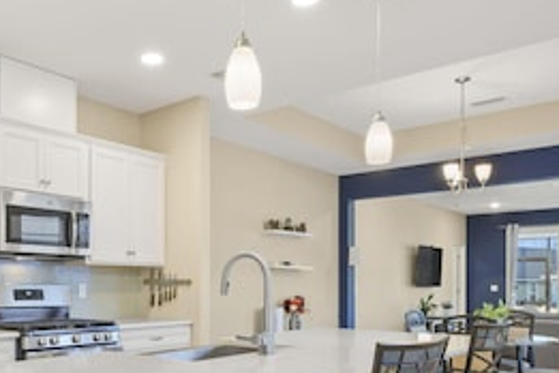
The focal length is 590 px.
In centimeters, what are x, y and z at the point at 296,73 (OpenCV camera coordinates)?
(7, -77, 447)

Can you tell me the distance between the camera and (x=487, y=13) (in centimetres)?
367

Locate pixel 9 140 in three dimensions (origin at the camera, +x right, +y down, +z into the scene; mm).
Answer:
(-1769, -301, 3684)

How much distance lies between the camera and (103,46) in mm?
3733

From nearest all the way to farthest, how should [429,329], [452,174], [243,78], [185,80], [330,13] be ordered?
[243,78] → [330,13] → [185,80] → [452,174] → [429,329]

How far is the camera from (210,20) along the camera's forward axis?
3528mm

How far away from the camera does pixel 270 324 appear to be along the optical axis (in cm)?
248

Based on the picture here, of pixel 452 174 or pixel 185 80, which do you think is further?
pixel 452 174

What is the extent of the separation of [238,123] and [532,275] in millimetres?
9123

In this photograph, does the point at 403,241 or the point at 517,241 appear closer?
the point at 403,241

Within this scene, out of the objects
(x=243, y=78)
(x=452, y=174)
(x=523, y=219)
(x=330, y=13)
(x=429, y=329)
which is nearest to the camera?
(x=243, y=78)

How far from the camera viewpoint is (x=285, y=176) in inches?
275

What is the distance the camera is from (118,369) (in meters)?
1.81

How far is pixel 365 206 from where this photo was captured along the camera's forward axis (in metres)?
9.11

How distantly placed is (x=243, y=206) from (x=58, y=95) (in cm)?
258

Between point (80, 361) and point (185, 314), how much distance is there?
8.80 feet

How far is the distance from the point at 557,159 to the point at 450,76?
6.44 feet

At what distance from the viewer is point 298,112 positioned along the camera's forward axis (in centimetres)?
619

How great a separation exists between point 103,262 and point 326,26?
86.9 inches

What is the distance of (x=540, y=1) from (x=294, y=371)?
2591 millimetres

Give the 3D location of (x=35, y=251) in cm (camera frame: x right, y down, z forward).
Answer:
(-162, 43, 367)

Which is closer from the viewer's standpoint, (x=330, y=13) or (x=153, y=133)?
(x=330, y=13)

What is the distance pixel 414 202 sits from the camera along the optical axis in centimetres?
1076
